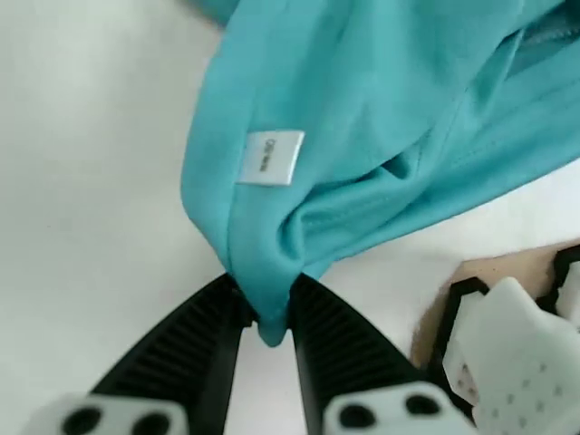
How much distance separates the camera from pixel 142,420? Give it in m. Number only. 0.070
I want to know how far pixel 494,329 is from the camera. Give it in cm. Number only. 18.0
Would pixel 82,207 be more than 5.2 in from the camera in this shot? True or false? True.
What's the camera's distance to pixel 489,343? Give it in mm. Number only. 179
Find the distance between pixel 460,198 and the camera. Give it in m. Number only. 0.171
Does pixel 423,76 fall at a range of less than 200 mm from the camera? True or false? True.
